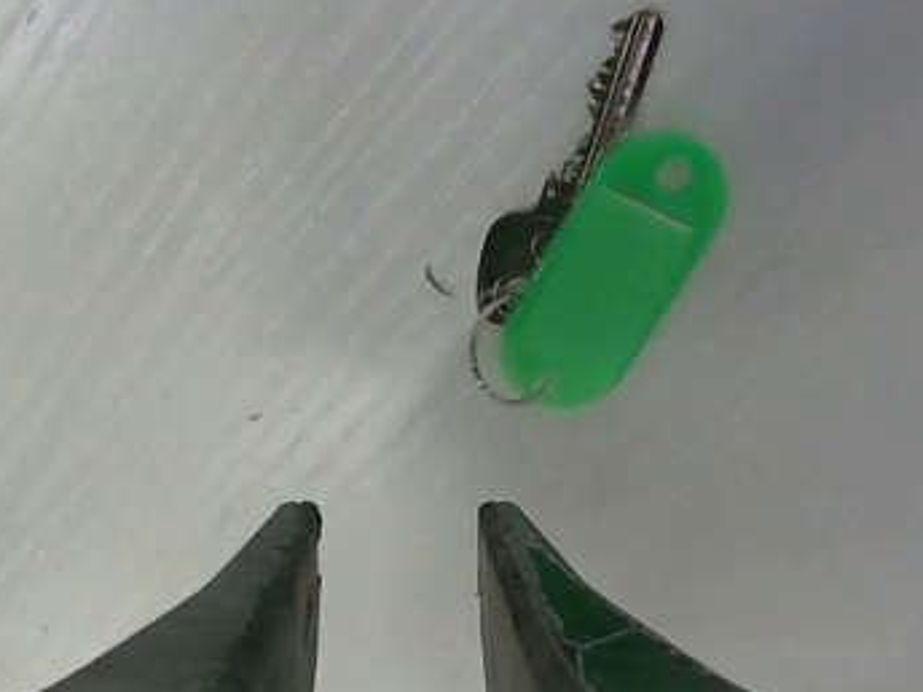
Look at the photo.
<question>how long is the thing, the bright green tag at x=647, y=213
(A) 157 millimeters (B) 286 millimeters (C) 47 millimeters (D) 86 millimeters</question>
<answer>(C) 47 millimeters</answer>
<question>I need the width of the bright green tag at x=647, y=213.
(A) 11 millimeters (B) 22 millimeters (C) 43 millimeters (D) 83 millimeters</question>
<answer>(B) 22 millimeters</answer>
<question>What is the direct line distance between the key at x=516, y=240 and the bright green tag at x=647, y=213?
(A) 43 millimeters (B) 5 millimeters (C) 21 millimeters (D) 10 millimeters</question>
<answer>(C) 21 millimeters</answer>
